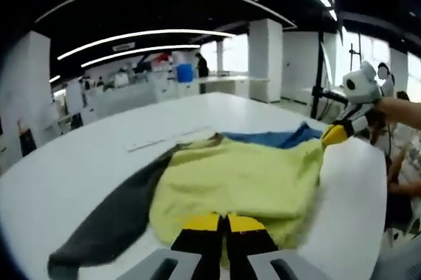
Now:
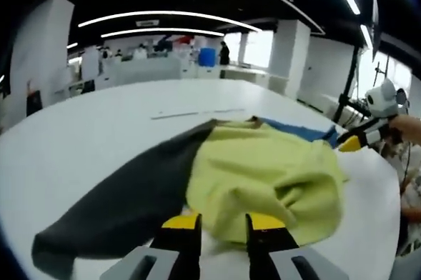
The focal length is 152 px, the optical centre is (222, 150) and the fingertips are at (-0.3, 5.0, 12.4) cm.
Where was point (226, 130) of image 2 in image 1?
[186, 153]
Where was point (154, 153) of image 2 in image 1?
[125, 186]
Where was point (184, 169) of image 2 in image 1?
[149, 196]
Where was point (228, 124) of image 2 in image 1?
[190, 146]
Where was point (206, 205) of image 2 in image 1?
[169, 227]
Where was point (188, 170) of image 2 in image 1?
[151, 197]
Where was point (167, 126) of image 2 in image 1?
[139, 157]
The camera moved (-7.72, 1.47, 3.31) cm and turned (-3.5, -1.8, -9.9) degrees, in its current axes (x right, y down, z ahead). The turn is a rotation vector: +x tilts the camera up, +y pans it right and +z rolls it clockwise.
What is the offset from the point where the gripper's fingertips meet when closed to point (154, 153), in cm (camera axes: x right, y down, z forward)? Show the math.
Same point in image 1: (125, 186)
Lens distortion: too large to triangulate
Depth ≈ 22.5 cm
Right of the camera ≈ -10.8 cm
Down from the camera ≈ 0.5 cm
From the fingertips = (right, down, depth) - fingertips = (-10.8, 0.5, 22.5) - (-0.3, 5.0, 12.4) = (-10.5, -4.5, 10.1) cm
Between the fingers? no
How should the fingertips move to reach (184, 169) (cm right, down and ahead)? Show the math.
Same point in image 1: (149, 196)
Lens distortion: too large to triangulate
Depth ≈ 20.4 cm
Right of the camera ≈ -5.2 cm
Down from the camera ≈ 2.7 cm
From the fingertips = (right, down, depth) - fingertips = (-5.2, 2.7, 20.4) - (-0.3, 5.0, 12.4) = (-4.9, -2.3, 8.0) cm
Between the fingers? no
